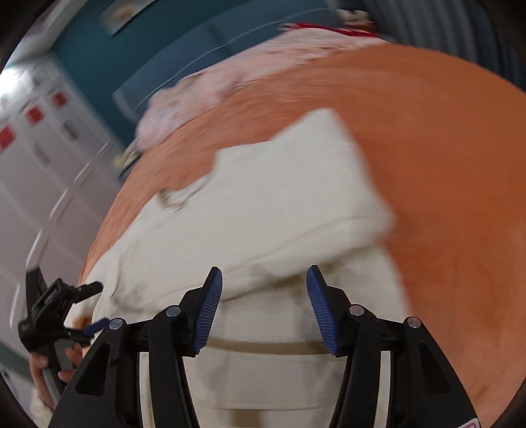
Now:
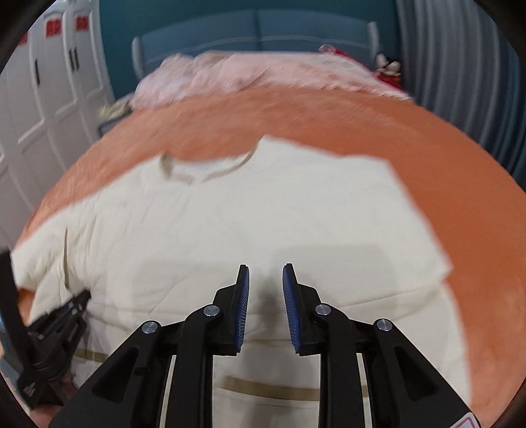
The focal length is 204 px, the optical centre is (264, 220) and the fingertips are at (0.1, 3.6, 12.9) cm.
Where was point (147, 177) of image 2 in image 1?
[150, 212]
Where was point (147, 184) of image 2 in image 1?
[151, 218]
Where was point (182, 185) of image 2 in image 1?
[172, 211]
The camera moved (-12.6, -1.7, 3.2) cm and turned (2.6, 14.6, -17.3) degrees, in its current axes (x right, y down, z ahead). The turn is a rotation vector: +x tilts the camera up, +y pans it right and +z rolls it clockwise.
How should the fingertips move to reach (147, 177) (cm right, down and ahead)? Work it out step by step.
In image 1: (150, 212)
Lens distortion: significant, but it mostly cancels in the depth
Corrected for the turn = (150, 212) rotated by (-2.6, -14.6, 17.3) degrees = (79, 171)
Parallax in x = 79 - 147 = -68 px
Pixels from centre = 79 - 264 = -185 px
Depth = (focal length · move right - pixels from centre · move ahead) / parallax = (204 · (-12.6) - (-185) · 3.2) / (-68) = (-2570.4 - (-592)) / (-68) = -1978.4 / (-68) = 29.1 cm
Right of the camera ≈ -19.2 cm
Down from the camera ≈ -7.1 cm
From the fingertips = (right, down, depth) - fingertips = (-19.2, -7.1, 29.1) - (0.1, 3.6, 12.9) = (-19.3, -10.7, 16.2) cm
If I closed now, would that point be between the fingertips? no
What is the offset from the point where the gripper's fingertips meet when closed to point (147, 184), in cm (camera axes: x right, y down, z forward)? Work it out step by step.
In image 1: (151, 218)
Lens distortion: significant, but it mostly cancels in the depth
Corrected for the turn = (151, 218) rotated by (-2.6, -14.6, 17.3) degrees = (77, 179)
Parallax in x = 77 - 147 = -70 px
Pixels from centre = 77 - 264 = -187 px
Depth = (focal length · move right - pixels from centre · move ahead) / parallax = (204 · (-12.6) - (-187) · 3.2) / (-70) = (-2570.4 - (-598.4)) / (-70) = -1972 / (-70) = 28.2 cm
Right of the camera ≈ -18.6 cm
Down from the camera ≈ -5.7 cm
From the fingertips = (right, down, depth) - fingertips = (-18.6, -5.7, 28.2) - (0.1, 3.6, 12.9) = (-18.7, -9.3, 15.3) cm
If I closed now, would that point be between the fingertips? no
